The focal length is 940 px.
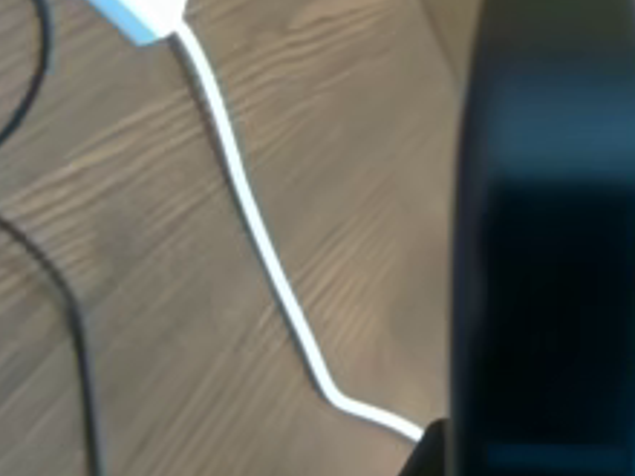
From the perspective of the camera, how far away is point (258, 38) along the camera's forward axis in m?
0.752

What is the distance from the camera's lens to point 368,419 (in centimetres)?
76.7

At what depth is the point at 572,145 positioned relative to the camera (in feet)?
0.161

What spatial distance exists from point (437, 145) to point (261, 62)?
26.4 centimetres

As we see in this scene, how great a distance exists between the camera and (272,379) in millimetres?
687

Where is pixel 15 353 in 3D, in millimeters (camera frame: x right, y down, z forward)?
(-153, 58, 535)

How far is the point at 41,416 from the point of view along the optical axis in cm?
53.9

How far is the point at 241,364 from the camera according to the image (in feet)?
2.187

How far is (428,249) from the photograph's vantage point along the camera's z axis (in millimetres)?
897

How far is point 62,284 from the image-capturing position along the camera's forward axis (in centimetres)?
56.5

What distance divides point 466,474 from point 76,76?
0.576 m

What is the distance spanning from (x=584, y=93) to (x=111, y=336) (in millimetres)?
554

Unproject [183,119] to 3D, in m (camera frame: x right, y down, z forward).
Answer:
(-0.089, -0.082, 0.666)

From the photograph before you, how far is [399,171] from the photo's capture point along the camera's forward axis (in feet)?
2.896

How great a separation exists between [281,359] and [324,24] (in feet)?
1.007

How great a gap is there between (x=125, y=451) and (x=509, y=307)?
551 millimetres

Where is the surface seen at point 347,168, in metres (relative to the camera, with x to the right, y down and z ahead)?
(0.028, -0.060, 0.816)
